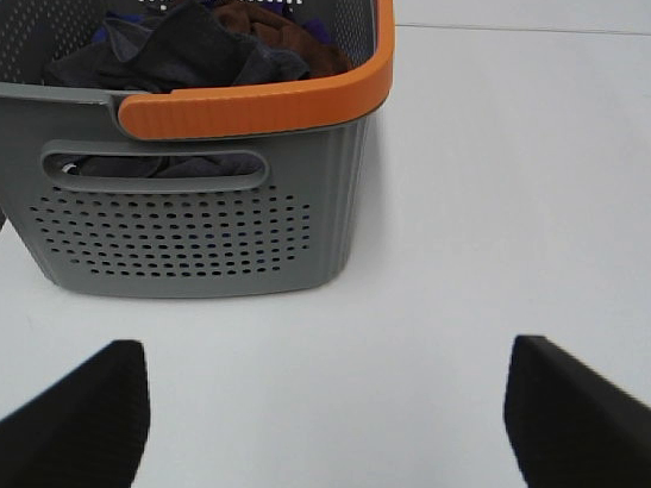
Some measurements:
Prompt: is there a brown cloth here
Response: yes

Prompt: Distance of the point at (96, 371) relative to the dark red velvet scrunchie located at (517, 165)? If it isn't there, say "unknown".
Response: unknown

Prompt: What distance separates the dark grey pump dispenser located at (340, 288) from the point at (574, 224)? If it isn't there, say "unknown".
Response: unknown

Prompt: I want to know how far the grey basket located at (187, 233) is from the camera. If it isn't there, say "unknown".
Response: Looks like 36.9 centimeters.

